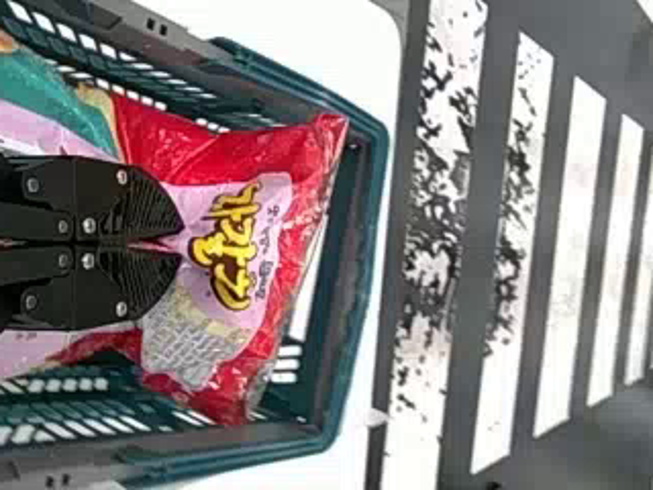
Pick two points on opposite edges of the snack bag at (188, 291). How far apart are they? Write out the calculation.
Actual span ≈ 15.6 cm
Edges: (165, 392), (225, 134)
Apparent span = √((225 − 165)² + (392 − 134)²) = 265 px
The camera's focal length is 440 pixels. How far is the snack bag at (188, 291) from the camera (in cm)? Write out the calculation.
Depth = focal length × actual span ÷ apparent span = 440 × 15.6 ÷ 265 = 25.9 cm
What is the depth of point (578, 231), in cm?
291.8
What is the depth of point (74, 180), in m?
0.167
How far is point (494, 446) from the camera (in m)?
2.391
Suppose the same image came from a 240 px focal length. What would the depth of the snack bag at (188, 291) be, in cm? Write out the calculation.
Depth = focal length × actual span ÷ apparent span = 240 × 15.6 ÷ 265 = 14.1 cm
